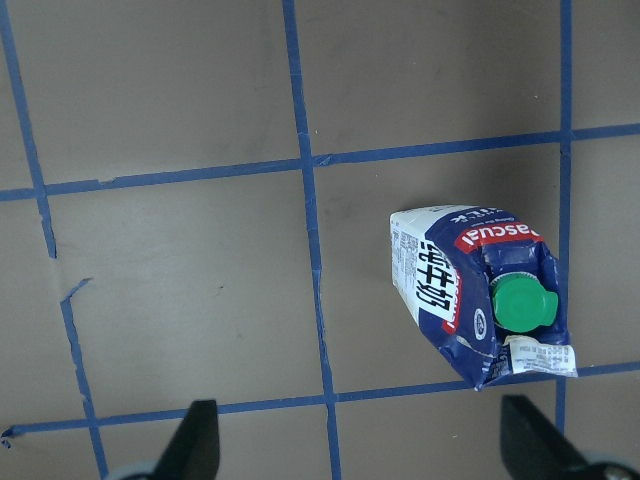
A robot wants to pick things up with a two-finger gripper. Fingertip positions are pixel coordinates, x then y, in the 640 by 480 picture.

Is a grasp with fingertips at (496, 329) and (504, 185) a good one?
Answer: No

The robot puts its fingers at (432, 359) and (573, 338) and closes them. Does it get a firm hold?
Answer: Yes

